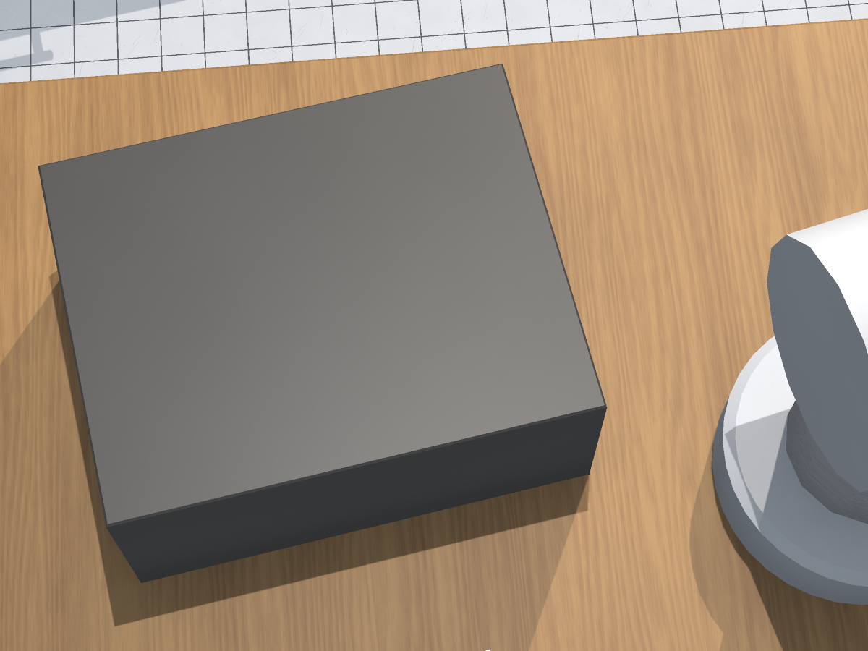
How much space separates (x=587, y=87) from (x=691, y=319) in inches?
4.40

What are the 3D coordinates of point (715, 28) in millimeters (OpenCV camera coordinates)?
(287, -302, 1841)

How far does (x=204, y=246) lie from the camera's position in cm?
64.5

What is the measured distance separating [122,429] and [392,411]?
0.304 feet

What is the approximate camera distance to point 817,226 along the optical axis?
547 millimetres

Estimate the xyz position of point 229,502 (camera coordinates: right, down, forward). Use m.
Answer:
(-0.070, 0.060, 0.616)

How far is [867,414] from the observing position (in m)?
0.525

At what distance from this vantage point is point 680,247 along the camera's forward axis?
2.401 ft

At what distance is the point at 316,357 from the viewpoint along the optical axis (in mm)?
629

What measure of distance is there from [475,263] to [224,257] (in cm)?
8.9

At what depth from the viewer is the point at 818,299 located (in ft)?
1.759

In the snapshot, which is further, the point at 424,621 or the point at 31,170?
the point at 31,170

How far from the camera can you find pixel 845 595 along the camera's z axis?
2.176 feet

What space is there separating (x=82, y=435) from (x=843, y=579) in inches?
11.53

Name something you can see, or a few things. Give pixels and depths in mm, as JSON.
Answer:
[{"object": "box", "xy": [320, 322], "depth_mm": 634}]

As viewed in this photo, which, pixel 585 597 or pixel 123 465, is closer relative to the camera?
pixel 123 465

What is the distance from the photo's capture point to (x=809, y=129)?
0.752 metres

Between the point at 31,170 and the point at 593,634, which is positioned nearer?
the point at 593,634
